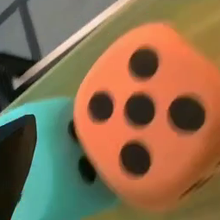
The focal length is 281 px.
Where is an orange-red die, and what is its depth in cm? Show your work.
Location: (150, 125)
Opposite edges: (93, 64), (211, 170)
Size in the image = sqrt((211 - 93)**2 + (170 - 64)**2) = 159 px
Physical size ~ 7.5 cm
Depth = focal length * physical size / size in the image = 281 * 7.5 / 159 = 13.3 cm
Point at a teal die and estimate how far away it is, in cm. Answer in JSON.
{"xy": [53, 149], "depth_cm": 16.2}
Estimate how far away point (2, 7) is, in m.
1.776
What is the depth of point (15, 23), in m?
1.676
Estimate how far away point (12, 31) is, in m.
1.673
